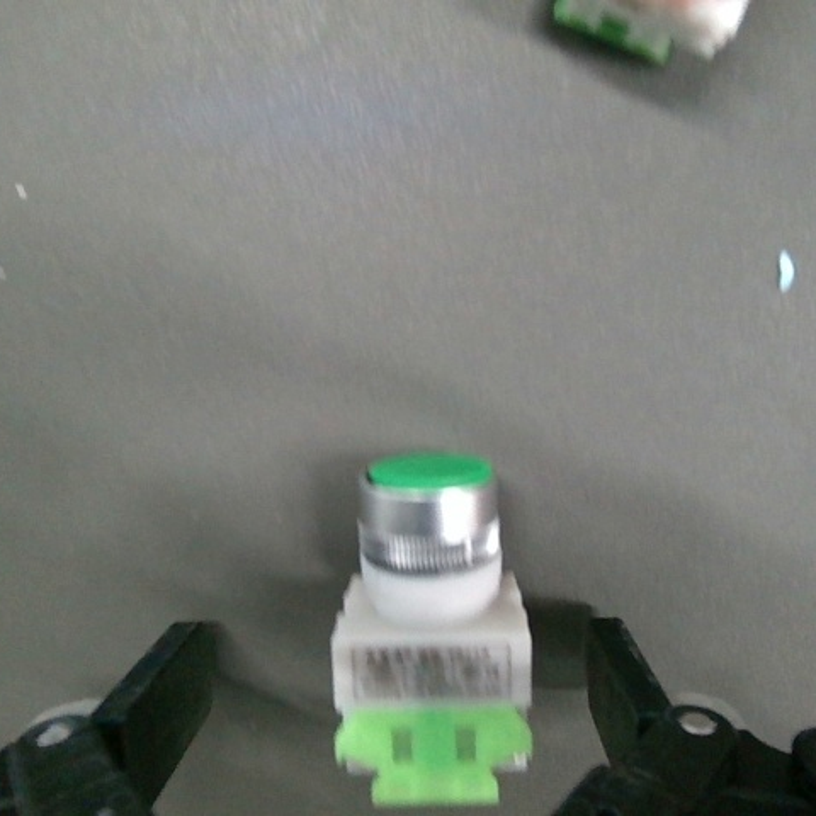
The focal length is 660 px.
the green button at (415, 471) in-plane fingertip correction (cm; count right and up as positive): 0.5, 5.4
